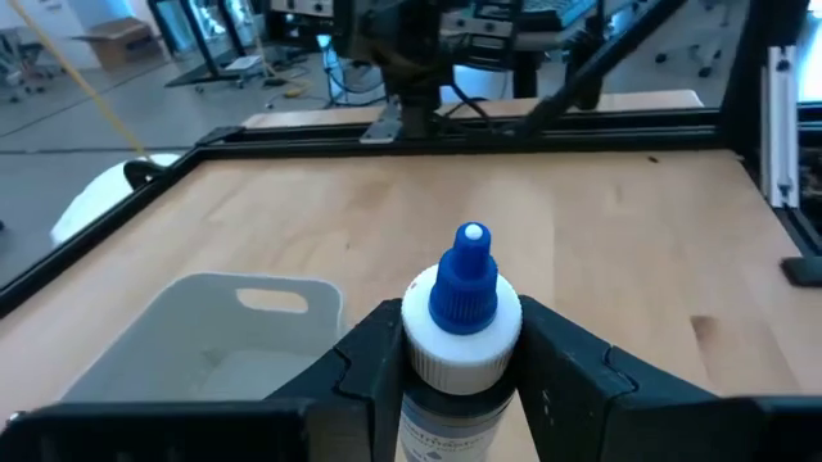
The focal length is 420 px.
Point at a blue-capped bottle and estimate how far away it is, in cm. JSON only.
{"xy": [460, 300], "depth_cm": 8.2}
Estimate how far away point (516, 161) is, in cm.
51.0
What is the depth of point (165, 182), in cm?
60.8
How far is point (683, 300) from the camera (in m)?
0.307
